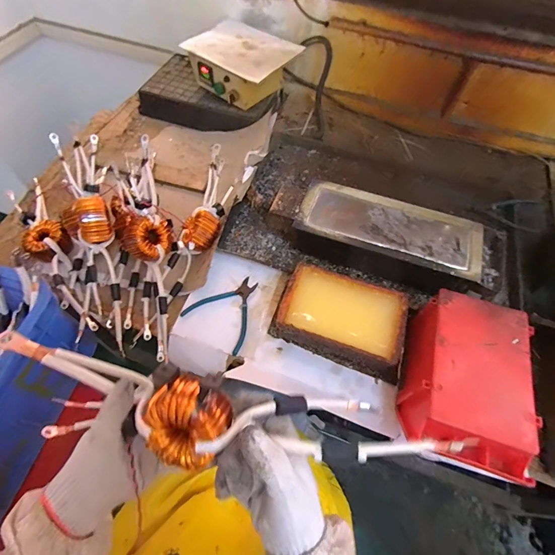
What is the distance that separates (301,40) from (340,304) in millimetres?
744

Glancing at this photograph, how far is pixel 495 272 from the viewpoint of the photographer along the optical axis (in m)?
0.598

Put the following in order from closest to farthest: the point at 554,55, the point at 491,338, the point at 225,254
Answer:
the point at 491,338, the point at 225,254, the point at 554,55

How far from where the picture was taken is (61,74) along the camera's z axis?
1159 mm

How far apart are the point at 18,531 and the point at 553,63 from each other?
118.8 centimetres

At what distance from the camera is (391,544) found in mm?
1083

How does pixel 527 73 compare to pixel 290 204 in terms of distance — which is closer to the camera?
pixel 290 204

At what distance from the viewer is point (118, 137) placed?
87.4 cm

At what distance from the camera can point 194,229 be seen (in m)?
0.648

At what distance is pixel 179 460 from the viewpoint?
0.313m

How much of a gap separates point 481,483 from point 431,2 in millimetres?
1372

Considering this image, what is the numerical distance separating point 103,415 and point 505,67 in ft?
3.416

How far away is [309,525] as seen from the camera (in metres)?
0.285

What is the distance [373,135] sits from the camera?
2.980 feet

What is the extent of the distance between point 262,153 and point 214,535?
25.96 inches

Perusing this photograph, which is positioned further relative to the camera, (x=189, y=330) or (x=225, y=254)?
(x=225, y=254)

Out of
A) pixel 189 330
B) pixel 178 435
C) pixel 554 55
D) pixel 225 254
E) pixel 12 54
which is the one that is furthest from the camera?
pixel 12 54

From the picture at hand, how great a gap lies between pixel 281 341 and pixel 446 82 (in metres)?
0.774

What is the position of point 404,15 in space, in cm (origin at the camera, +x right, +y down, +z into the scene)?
(28.9, -59.7, 76.5)

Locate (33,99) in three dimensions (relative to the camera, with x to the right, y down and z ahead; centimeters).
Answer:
(-85.0, -62.2, 117.1)

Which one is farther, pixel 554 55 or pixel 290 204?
pixel 554 55

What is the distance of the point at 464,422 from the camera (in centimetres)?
42.5

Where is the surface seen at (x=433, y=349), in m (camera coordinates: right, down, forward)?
(0.225, 0.104, 0.484)
